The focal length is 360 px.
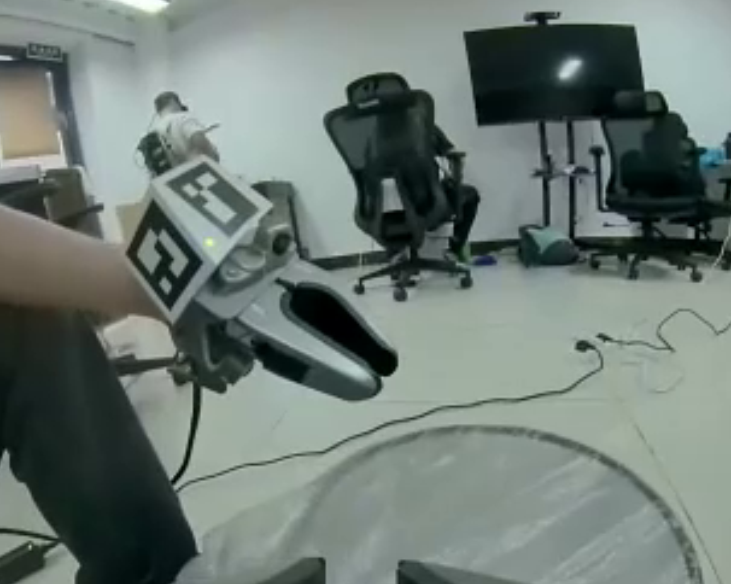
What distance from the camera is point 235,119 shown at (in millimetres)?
3352

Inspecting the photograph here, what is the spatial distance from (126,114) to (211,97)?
800 mm

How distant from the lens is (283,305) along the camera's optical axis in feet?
0.847

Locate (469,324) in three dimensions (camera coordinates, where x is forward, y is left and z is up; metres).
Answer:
(1.363, -0.394, -0.114)

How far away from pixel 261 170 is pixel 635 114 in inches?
116.80

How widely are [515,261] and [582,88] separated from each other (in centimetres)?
132.5

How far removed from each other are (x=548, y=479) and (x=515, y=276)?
6.799 feet

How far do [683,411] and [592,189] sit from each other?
2499 millimetres

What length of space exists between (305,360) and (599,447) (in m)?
0.625

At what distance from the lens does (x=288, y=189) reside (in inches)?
131.16

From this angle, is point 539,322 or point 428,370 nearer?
point 428,370

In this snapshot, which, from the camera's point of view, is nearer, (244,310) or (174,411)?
(244,310)

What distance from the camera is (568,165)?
2.582 meters

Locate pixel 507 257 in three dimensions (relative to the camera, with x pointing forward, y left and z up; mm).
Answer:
(2851, -1116, 306)

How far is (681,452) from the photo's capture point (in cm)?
50.2

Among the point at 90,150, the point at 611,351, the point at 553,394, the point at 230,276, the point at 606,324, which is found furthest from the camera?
the point at 90,150

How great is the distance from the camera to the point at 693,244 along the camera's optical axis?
2.246 meters

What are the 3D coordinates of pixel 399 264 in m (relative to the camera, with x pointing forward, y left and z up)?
(2.236, -0.202, 0.169)

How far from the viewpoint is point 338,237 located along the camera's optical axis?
3430 mm

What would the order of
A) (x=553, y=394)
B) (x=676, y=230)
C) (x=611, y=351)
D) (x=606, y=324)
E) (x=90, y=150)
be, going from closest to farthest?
(x=553, y=394) < (x=611, y=351) < (x=606, y=324) < (x=676, y=230) < (x=90, y=150)

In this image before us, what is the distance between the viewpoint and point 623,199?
1804mm

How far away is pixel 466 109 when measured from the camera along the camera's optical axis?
2858 millimetres

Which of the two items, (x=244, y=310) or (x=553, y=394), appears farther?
(x=553, y=394)
